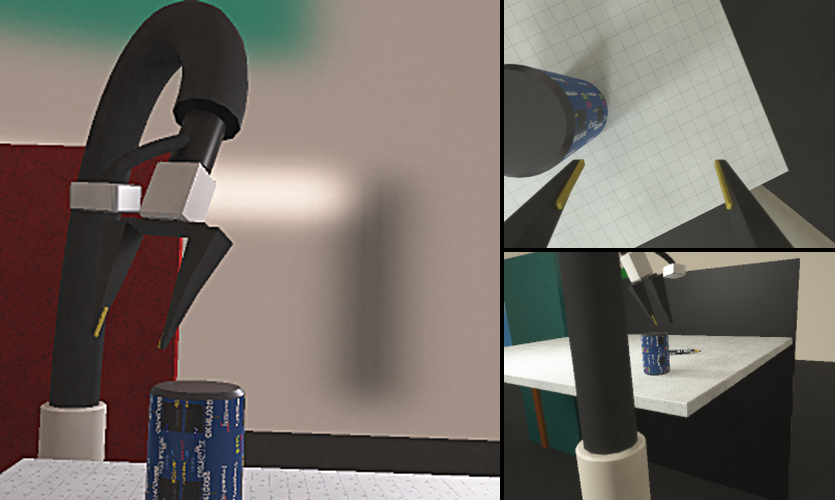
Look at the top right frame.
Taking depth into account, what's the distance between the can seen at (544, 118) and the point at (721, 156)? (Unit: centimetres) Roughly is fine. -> Around 20 cm.
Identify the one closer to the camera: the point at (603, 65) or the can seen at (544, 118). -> The can seen at (544, 118).
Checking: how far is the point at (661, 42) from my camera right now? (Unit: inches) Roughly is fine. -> Around 9 in.
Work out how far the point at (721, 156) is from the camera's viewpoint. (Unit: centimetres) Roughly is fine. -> Around 26 cm.
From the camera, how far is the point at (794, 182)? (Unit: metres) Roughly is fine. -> Around 1.24 m.
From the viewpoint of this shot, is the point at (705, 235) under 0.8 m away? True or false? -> False.
